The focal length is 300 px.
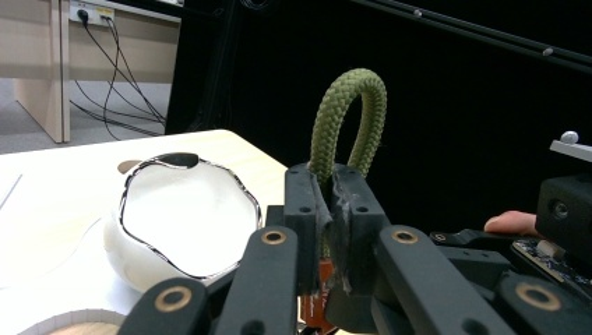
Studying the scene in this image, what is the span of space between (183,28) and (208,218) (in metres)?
1.163

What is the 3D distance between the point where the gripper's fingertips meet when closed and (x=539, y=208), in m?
0.115

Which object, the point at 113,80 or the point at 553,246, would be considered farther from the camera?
the point at 113,80

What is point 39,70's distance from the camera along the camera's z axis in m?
1.316

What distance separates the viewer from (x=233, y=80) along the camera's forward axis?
141.2 cm

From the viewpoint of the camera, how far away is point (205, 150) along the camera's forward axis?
561mm

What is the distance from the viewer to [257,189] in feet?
1.639

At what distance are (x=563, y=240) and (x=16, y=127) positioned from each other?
2.102 m

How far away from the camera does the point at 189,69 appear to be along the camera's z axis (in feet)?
4.365

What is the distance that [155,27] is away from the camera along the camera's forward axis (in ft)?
5.115

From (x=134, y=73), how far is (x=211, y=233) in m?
1.610

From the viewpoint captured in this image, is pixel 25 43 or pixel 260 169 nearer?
pixel 260 169

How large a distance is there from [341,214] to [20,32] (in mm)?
1670

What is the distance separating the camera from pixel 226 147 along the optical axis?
59.8 cm

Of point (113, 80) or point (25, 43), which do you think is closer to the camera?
point (25, 43)

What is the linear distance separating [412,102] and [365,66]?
0.698 ft

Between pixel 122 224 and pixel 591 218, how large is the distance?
271mm

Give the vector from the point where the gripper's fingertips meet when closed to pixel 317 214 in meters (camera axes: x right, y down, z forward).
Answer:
(-0.004, 0.005, -0.030)

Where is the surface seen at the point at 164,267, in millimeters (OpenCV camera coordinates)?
(-95, 71, 216)

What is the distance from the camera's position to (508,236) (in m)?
0.162

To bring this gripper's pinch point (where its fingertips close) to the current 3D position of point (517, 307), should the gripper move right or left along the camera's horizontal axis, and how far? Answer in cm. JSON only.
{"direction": "right", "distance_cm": 2.9}

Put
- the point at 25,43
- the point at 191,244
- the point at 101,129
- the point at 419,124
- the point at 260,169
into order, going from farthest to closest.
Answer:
the point at 101,129 → the point at 25,43 → the point at 419,124 → the point at 260,169 → the point at 191,244

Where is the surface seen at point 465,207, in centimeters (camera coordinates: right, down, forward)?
(55.9, 13.0, 99.4)

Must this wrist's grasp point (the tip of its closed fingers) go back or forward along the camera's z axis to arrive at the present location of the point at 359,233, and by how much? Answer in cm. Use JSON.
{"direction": "back", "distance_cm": 3.4}

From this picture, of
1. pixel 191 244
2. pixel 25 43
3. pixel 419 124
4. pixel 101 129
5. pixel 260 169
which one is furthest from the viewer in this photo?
pixel 101 129

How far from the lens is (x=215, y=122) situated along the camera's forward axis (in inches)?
56.89

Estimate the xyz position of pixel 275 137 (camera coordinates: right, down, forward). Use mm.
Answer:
(-91, -135, 1353)
